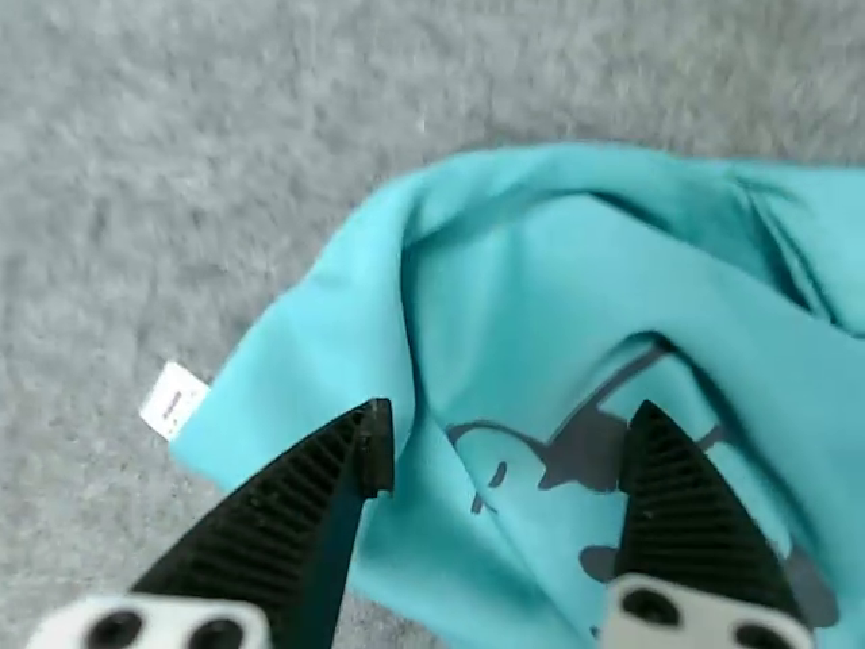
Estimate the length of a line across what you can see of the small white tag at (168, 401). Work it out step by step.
Physical size ≈ 1.7 cm
Edge pixels: (150, 426), (190, 373)
Apparent size = √((190 - 150)² + (426 - 373)²) = 66 px
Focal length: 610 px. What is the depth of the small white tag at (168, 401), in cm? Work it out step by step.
Distance from the camera = focal length × physical size / apparent size = 610 × 1.7 / 66 = 15.7 cm
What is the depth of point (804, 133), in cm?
15.1
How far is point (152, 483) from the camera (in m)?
0.160
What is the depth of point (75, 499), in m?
0.160
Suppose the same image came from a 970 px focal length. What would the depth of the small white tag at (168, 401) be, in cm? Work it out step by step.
Distance from the camera = focal length × physical size / apparent size = 970 × 1.7 / 66 = 25.0 cm
